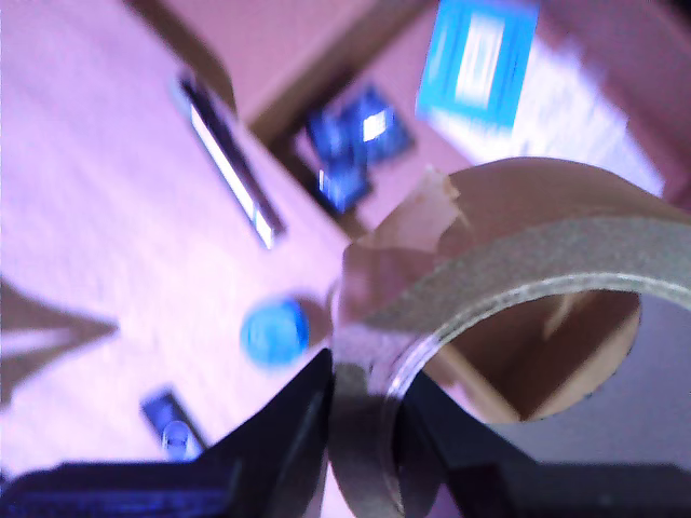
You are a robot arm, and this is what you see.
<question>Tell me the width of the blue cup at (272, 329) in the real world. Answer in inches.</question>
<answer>1.4 in</answer>
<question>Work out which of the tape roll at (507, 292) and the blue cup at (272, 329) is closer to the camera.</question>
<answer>the tape roll</answer>
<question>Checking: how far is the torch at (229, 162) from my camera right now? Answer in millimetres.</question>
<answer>297 mm</answer>
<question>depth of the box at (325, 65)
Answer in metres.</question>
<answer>0.267 m</answer>
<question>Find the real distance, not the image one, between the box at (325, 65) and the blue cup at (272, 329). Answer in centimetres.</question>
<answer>14.6 cm</answer>
